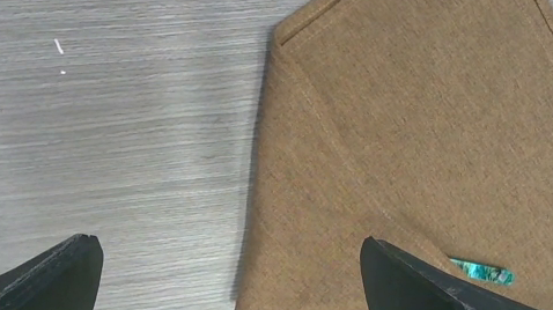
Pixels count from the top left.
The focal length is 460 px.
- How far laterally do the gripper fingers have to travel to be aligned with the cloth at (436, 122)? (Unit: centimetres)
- right 16 centimetres
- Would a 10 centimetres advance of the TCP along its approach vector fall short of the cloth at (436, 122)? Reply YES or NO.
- YES
